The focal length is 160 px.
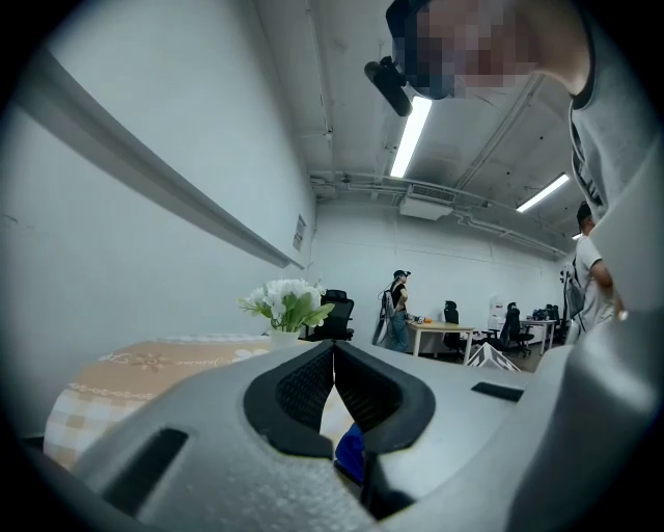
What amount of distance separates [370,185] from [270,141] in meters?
2.03

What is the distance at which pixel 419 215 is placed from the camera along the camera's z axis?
9.443 feet

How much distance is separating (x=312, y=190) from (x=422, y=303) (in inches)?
122.20

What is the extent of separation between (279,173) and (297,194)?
0.62 meters

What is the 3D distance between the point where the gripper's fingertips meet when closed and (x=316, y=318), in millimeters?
219

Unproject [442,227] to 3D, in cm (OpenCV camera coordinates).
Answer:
(248.4, -81.8, 302.8)

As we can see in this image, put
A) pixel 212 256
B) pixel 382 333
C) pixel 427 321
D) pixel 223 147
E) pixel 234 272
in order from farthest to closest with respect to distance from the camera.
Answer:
pixel 382 333, pixel 427 321, pixel 234 272, pixel 212 256, pixel 223 147

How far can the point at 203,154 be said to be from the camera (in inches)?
25.76

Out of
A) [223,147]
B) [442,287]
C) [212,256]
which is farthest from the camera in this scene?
[442,287]

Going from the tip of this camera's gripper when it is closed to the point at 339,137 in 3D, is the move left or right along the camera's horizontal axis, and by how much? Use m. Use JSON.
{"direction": "right", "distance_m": 0.115}

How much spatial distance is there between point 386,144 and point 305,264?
7.941ft

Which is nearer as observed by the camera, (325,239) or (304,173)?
(304,173)

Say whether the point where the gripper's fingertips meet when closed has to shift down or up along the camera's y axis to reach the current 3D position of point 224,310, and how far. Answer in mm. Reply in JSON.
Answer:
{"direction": "down", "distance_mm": 362}

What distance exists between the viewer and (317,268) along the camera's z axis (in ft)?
10.02

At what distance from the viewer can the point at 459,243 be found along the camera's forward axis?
2.92 metres

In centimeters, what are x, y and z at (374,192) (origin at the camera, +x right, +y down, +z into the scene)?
(86.4, -144.3, 296.4)

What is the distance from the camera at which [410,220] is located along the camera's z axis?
122.33 inches

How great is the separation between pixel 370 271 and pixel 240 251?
90.59 inches

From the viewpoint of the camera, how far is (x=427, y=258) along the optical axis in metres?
2.93

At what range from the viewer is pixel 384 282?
2.90 m

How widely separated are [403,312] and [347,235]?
1.80 meters

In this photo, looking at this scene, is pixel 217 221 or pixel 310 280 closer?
pixel 217 221

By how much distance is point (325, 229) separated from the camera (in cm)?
321.2

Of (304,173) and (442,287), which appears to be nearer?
(304,173)

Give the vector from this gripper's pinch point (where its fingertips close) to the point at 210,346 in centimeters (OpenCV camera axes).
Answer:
(-46.8, 26.2, 35.3)

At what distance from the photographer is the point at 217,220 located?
1.04 m

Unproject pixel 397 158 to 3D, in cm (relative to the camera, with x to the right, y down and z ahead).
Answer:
(84.9, -134.8, 169.5)
